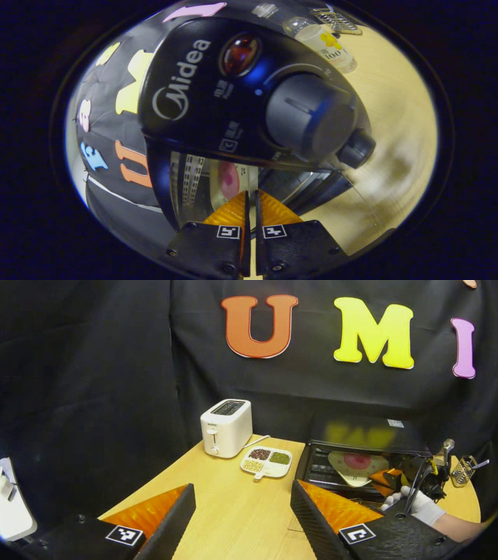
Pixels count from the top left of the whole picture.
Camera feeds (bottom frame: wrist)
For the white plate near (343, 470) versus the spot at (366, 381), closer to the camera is the white plate near (343, 470).
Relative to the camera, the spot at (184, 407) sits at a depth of 917 mm.
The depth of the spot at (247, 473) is 590 mm.
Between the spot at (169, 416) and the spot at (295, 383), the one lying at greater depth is the spot at (169, 416).
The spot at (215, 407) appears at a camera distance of 692 mm.
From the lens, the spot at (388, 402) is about 642 mm away.
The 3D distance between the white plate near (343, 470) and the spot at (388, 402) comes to 383 mm.
